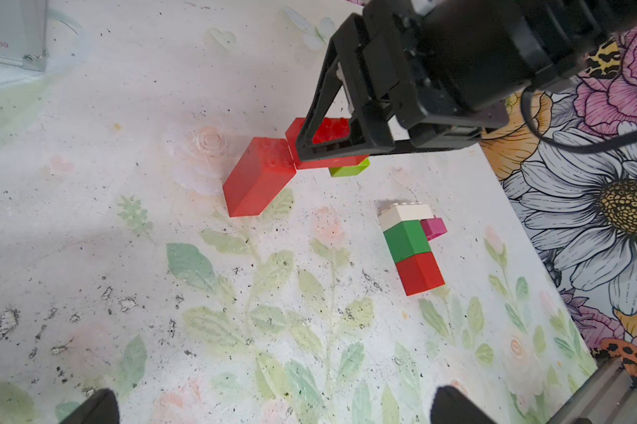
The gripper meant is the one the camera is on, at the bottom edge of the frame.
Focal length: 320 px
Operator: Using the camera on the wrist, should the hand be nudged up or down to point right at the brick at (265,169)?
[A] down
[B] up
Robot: [B]
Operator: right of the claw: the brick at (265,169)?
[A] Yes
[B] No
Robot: [B]
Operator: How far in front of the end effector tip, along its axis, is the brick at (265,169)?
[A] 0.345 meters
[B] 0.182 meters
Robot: [B]
